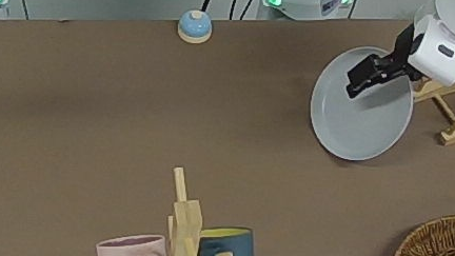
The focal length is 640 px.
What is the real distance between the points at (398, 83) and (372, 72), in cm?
13.9
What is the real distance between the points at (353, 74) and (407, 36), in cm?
9.5
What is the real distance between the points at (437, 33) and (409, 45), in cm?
6.4
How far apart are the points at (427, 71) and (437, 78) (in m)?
0.018
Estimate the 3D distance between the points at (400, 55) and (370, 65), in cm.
4.3
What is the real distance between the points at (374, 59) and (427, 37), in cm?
10.0
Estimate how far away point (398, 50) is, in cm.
91.4
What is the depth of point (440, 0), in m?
0.828
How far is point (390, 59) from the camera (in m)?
0.936
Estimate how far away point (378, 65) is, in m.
0.921
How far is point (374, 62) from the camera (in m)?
0.924
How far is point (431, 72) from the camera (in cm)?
83.0
